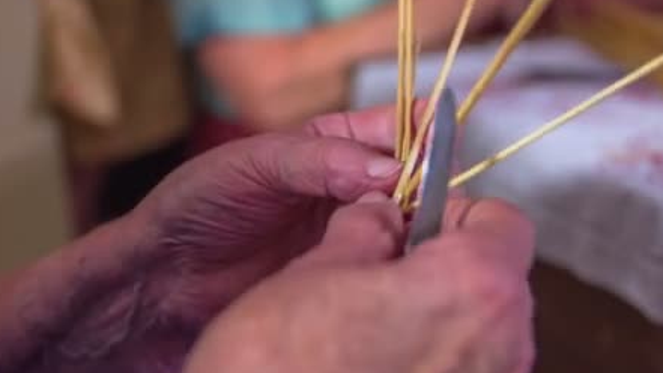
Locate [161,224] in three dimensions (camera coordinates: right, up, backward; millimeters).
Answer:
(-84, -19, -514)

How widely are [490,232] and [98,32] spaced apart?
3.25 ft

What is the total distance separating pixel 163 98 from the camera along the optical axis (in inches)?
52.1

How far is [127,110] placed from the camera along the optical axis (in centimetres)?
133

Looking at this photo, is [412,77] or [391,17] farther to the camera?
[391,17]

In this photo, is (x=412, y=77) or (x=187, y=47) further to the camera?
(x=187, y=47)

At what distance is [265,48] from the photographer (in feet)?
3.39

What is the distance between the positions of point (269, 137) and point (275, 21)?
60 centimetres

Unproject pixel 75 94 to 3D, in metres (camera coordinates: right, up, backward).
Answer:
(-0.31, 0.11, -1.24)

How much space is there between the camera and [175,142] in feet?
4.45

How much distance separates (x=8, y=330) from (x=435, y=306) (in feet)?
1.01

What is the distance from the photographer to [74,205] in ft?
4.41

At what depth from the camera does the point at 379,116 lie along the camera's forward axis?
1.59 feet

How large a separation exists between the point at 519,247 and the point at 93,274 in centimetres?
26

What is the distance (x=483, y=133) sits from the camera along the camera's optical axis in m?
0.71

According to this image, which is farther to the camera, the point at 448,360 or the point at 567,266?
the point at 567,266

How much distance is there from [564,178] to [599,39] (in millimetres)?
206

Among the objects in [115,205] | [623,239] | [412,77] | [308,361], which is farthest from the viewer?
[115,205]

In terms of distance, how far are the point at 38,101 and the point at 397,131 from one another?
35.4 inches

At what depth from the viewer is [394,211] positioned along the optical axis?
0.40 metres

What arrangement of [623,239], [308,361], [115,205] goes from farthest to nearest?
1. [115,205]
2. [623,239]
3. [308,361]

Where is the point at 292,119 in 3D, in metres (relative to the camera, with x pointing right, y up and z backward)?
(-0.04, 0.06, -1.01)

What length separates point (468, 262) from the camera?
13.8 inches
